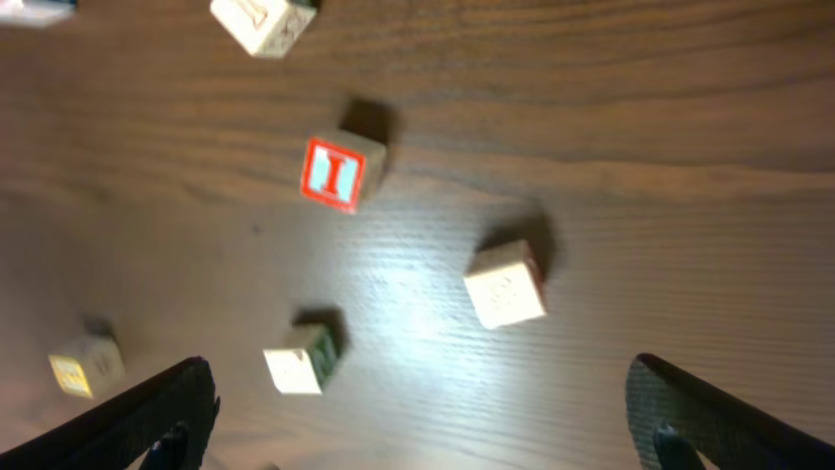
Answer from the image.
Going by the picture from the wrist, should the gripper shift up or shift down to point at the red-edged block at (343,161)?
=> up
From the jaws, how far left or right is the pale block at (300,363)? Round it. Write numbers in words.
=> seven centimetres left
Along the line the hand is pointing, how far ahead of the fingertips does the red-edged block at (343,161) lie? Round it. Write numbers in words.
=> twelve centimetres
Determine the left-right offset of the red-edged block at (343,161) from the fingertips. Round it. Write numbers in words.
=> three centimetres left
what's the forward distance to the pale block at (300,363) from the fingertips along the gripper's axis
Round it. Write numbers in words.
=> twelve centimetres
